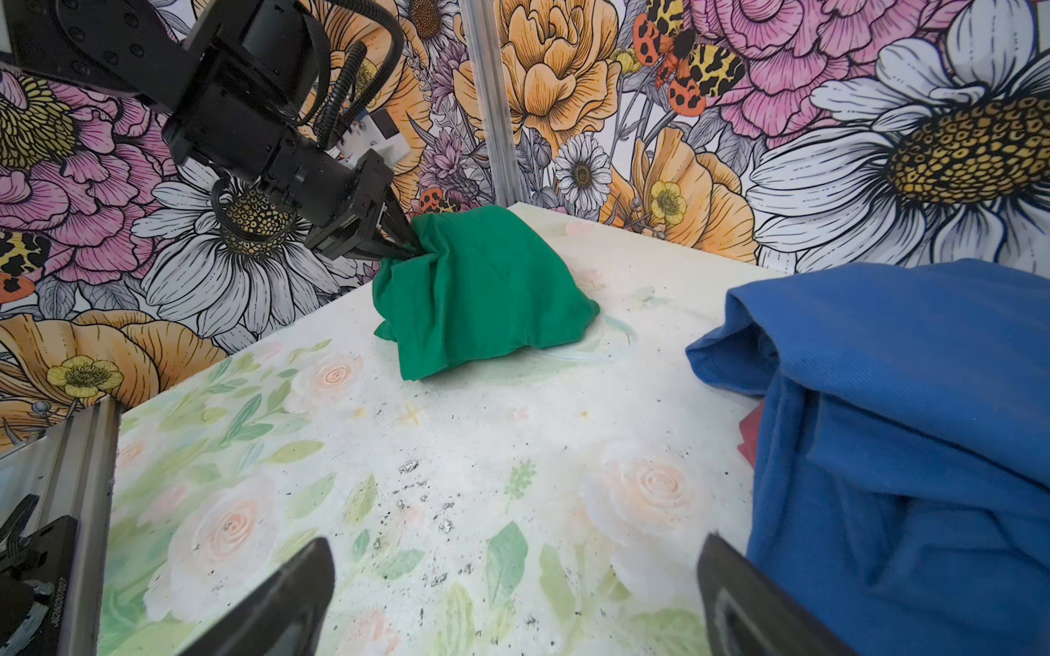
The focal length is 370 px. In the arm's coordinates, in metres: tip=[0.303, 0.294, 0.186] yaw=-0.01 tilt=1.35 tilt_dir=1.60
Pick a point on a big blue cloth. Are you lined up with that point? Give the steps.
Big blue cloth: at (909, 397)
Spot straight below the gripper: below the image
Gap right in the image ≈ 0.163 m
Gap up in the image ≈ 0.065 m
Image right, in the arm's axes = (cos(yaw), sin(yaw)) = (cos(-0.01), sin(-0.01)) = (1.000, -0.010)
Image up, in the arm's axes = (-sin(yaw), cos(yaw)) = (0.010, 1.000)
Move = gap right · image right + gap up · image up = 0.163 · (1.000, -0.010) + 0.065 · (0.010, 1.000) = (0.164, 0.063) m
Target = tip + move = (0.303, 0.294) + (0.164, 0.063) = (0.467, 0.357) m
Length of the move = √(0.164² + 0.063²) = 0.176 m
Lined up (within 0.02 m)? 0.176 ≥ 0.02, so no
